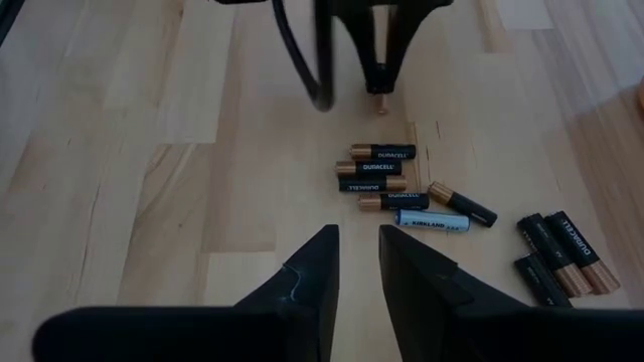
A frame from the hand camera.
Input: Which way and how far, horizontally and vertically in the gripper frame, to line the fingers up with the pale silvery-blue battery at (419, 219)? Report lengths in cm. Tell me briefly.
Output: It's 5 centimetres to the right and 3 centimetres down.
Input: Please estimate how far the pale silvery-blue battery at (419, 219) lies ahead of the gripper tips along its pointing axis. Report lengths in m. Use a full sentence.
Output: The gripper's remaining advance to be level with the pale silvery-blue battery at (419, 219) is 0.08 metres.
